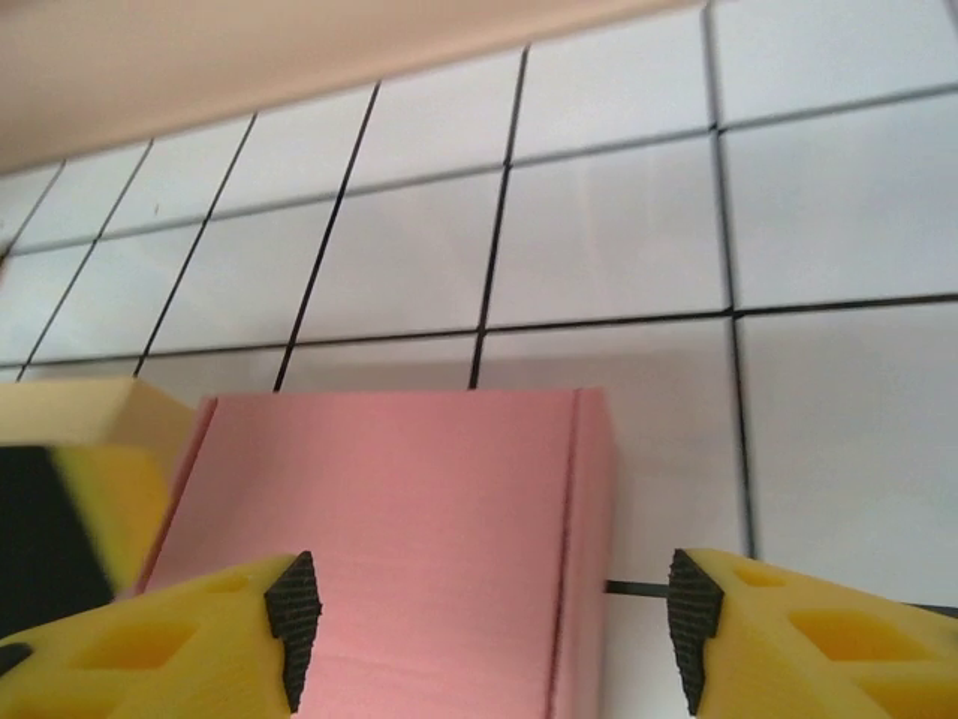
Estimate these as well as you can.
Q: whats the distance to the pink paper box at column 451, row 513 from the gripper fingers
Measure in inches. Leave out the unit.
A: 3
